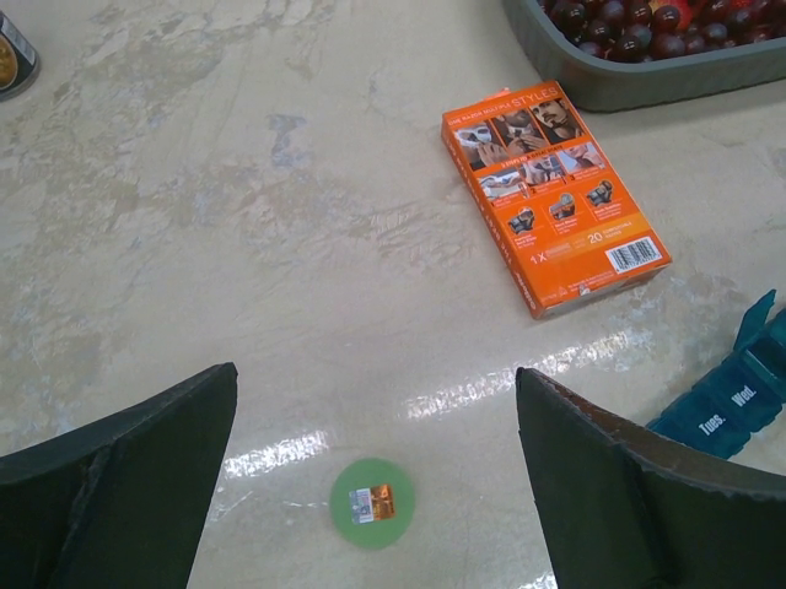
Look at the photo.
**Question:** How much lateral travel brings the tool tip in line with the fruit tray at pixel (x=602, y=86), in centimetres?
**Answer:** 16.3 centimetres to the right

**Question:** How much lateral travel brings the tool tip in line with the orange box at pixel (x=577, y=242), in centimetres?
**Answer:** 13.1 centimetres to the right

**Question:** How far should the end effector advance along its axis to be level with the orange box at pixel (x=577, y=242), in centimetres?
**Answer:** approx. 16.6 centimetres

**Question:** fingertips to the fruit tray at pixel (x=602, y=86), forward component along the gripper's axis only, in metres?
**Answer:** approx. 0.278 metres

